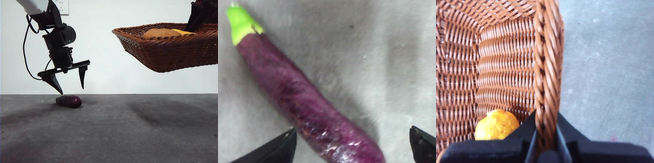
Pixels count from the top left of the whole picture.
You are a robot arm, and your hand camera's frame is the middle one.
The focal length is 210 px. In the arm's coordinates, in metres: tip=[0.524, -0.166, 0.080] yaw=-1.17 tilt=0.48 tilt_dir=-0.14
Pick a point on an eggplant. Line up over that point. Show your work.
Eggplant: at (307, 105)
Where the gripper would land: (346, 129)
Offset right in the image ≈ -0.028 m
Offset up in the image ≈ 0.018 m
Image right, in the arm's axes = (cos(yaw), sin(yaw)) = (cos(-1.17), sin(-1.17)) = (0.390, -0.921)
Image up, in the arm's axes = (-sin(yaw), cos(yaw)) = (0.921, 0.390)
Move = offset right × image right + offset up × image up = -0.028 × (0.390, -0.921) + 0.018 × (0.921, 0.390) = (0.006, 0.033) m
Target = tip + move = (0.524, -0.166) + (0.006, 0.033) = (0.530, -0.133) m
Length of the move = √(0.006² + 0.033²) = 0.034 m
Lined up already (within 0.02 m)? 0.034 ≥ 0.02, so no
